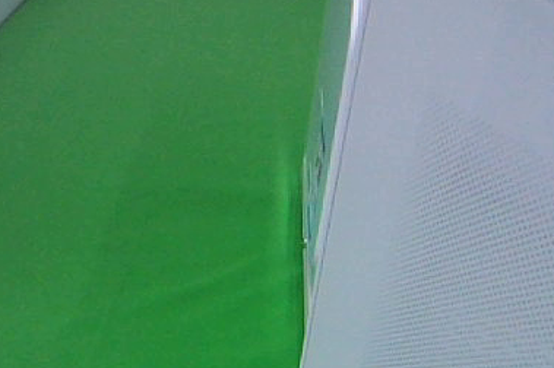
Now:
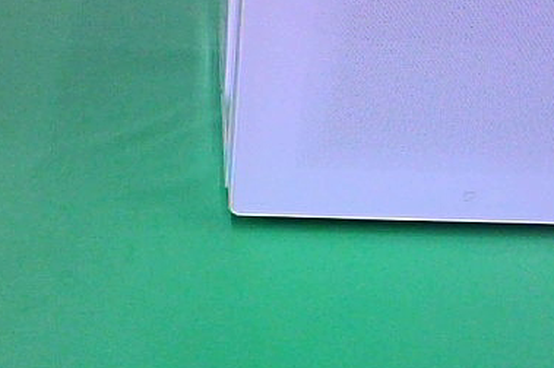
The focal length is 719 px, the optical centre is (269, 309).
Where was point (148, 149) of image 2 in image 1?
[206, 314]
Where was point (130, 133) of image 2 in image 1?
[186, 292]
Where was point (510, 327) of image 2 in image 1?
out of view
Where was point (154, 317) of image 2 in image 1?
out of view
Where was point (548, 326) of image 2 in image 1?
out of view
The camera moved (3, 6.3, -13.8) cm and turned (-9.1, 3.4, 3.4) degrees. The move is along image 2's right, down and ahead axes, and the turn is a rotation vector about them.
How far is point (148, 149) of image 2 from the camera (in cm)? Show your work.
Same point in image 1: (206, 314)
Lens distortion: small
Corrected for the turn = (206, 314) rotated by (9.1, -3.4, -3.4) degrees = (159, 204)
Parallax in y = 204 - 149 = 55 px
Pixels from centre = 204 - 309 = -105 px
Depth = (focal length * move down - pixels from centre * move ahead) / parallax = (719 * 6.3 - (-105) * (-13.8)) / 55 = (4529.7 - 1449) / 55 = 3080.7 / 55 = 56.0 cm
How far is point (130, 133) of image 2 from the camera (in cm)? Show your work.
Same point in image 1: (186, 292)
Lens distortion: small
Corrected for the turn = (186, 292) rotated by (9.1, -3.4, -3.4) degrees = (136, 182)
Parallax in y = 182 - 133 = 49 px
Pixels from centre = 182 - 309 = -127 px
Depth = (focal length * move down - pixels from centre * move ahead) / parallax = (719 * 6.3 - (-127) * (-13.8)) / 49 = (4529.7 - 1752.6) / 49 = 2777.1 / 49 = 56.7 cm
